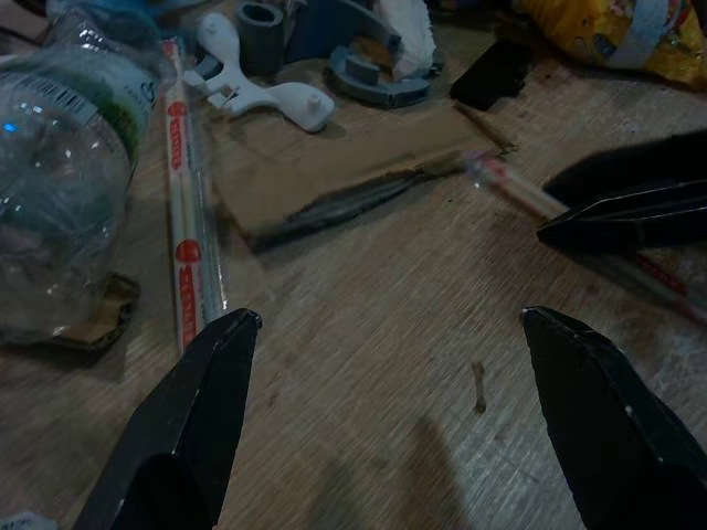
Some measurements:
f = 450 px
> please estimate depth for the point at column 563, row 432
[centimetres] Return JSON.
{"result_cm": 8.7}
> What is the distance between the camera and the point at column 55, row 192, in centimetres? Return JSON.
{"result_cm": 12.5}
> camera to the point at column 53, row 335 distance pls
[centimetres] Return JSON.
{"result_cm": 13.8}
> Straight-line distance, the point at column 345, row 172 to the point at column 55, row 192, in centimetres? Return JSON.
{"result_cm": 11.5}
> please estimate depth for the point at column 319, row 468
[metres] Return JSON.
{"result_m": 0.138}
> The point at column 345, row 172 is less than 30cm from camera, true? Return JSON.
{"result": true}
